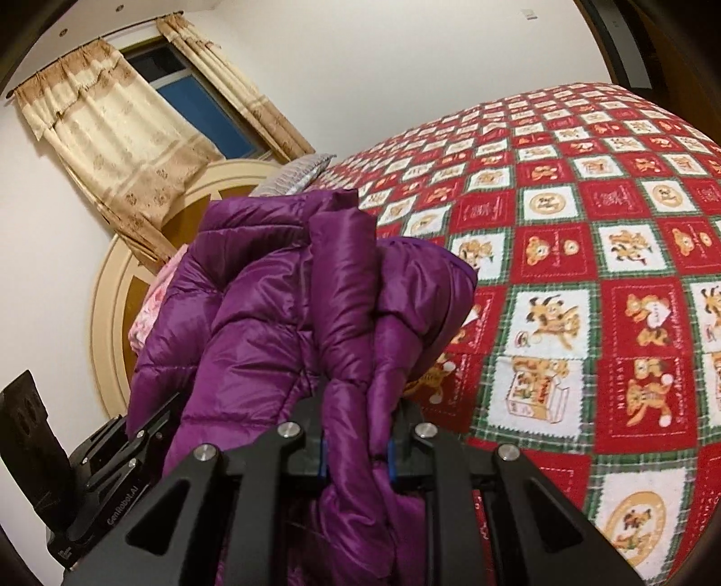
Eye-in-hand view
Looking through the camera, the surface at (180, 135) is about 39.7 inches away.
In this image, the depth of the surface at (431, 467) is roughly 2.6 inches.
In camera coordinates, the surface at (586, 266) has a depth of 7.1 inches.
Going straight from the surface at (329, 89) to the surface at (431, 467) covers 78.5 inches.
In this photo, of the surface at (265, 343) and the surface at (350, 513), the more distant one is the surface at (265, 343).
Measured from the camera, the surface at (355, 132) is 61.6 inches away.
